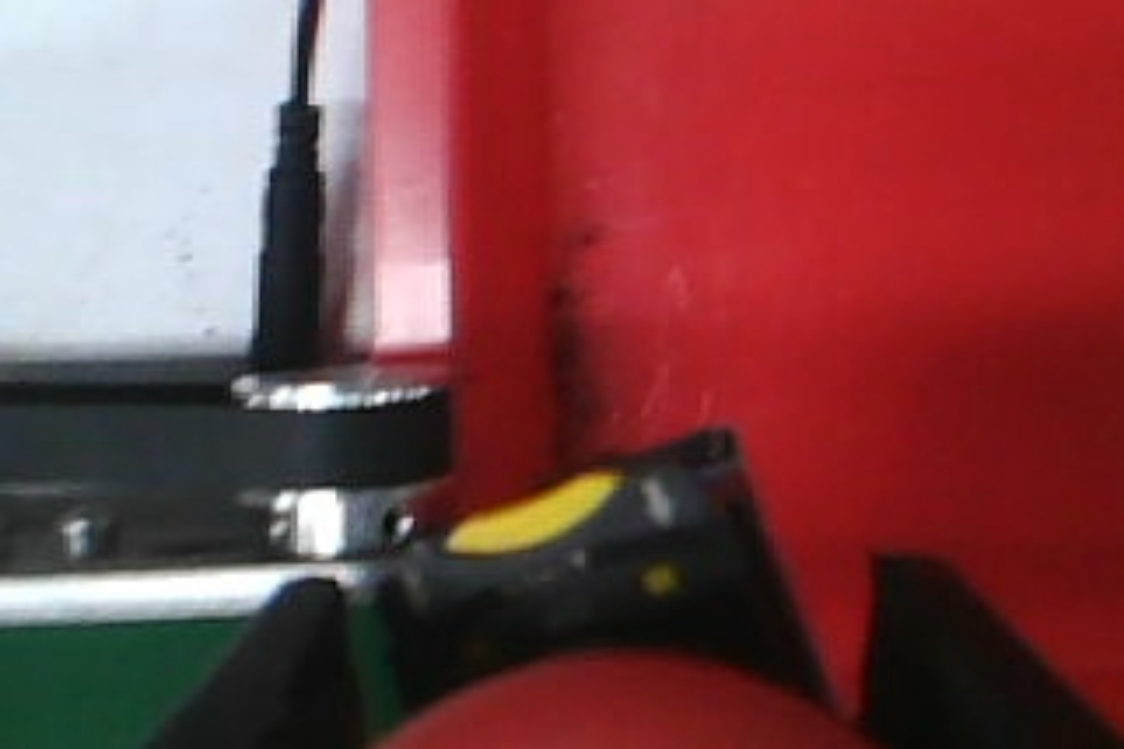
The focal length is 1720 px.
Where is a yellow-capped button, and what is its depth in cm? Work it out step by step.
Location: (498, 533)
Edge pixels: (453, 552), (619, 486)
Span in the image = √((619 − 453)² + (552 − 486)²) = 179 px
Real span ≈ 1.3 cm
Distance = focal length × real span / span in the image = 1720 × 1.3 / 179 = 12.5 cm
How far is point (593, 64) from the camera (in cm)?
26.9
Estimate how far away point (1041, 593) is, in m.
0.264
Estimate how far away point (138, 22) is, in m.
0.276
